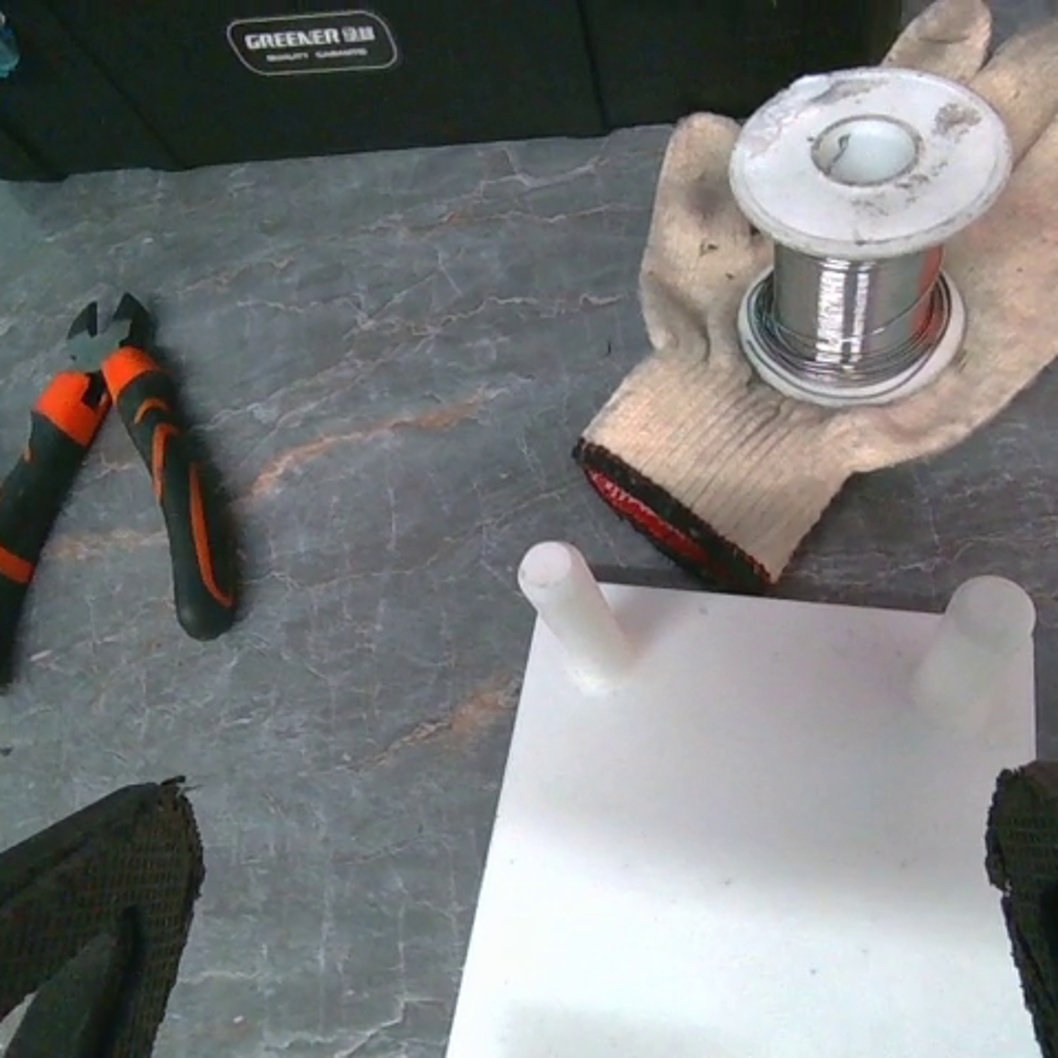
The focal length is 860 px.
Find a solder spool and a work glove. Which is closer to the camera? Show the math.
Solder spool: at (862, 166), depth ≈ 20.2 cm
Work glove: at (726, 468), depth ≈ 23.2 cm
Depths: 20.2 < 23.2
Answer: solder spool
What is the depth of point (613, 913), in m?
0.191
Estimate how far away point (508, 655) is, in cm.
23.9
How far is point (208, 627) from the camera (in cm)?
25.0
